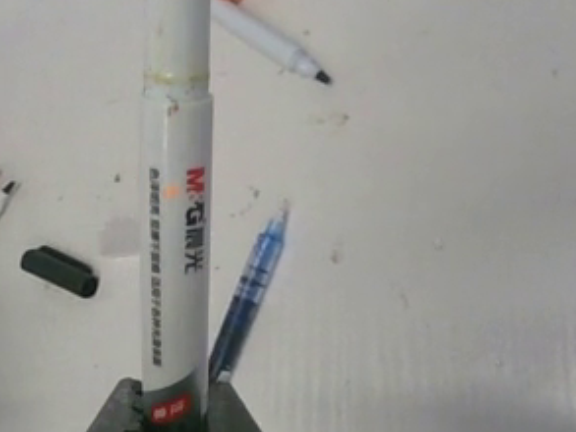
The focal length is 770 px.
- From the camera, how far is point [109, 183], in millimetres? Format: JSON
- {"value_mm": 334}
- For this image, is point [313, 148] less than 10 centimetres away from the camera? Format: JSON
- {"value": false}
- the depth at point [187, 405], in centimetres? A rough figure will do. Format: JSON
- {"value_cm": 11}
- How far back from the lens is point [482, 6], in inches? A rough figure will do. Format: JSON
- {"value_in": 11}
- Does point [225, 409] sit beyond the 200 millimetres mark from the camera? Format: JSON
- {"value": false}
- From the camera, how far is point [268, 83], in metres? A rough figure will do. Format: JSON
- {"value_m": 0.30}
